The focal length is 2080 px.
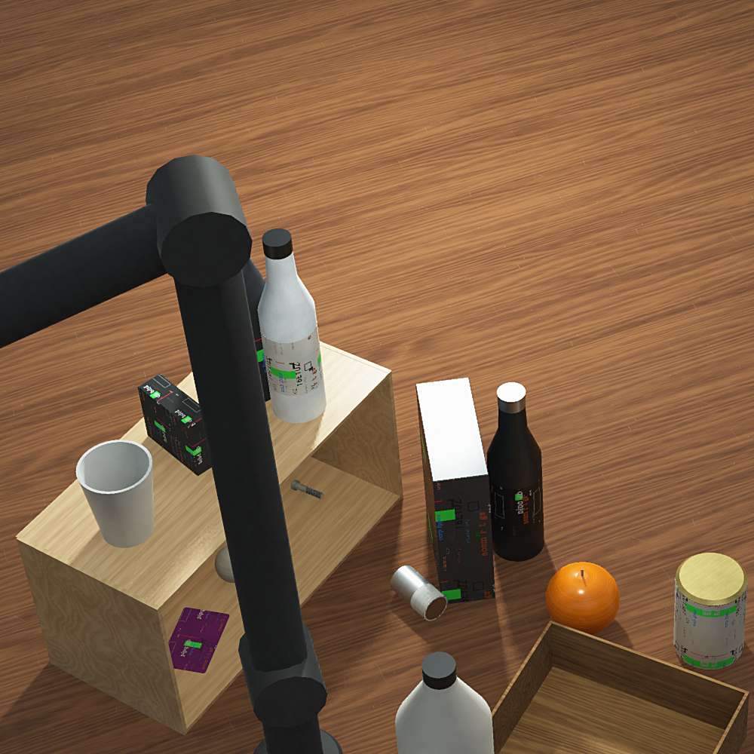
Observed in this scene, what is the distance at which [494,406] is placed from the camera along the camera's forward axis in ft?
8.30

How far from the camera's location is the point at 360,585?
91.70 inches

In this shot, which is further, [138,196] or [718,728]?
[138,196]

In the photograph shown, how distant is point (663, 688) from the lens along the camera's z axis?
2147mm

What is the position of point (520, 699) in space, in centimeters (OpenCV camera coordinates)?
(14.8, 33.3, 215.1)

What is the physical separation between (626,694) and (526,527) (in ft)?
0.75

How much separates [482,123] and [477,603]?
2.993 ft

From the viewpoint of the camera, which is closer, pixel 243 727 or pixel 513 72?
pixel 243 727

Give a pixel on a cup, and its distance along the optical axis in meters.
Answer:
[119,491], 2.058 meters

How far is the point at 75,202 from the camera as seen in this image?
2.90m

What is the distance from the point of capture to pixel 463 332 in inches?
103.78

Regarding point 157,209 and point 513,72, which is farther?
point 513,72

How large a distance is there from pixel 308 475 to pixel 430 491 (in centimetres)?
24.5

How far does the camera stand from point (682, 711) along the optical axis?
215.4 cm

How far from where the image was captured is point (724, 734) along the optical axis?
6.722 feet

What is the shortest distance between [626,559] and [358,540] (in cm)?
30.4

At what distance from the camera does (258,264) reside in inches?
109.08

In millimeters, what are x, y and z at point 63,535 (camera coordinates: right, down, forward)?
(-323, 163, 2145)
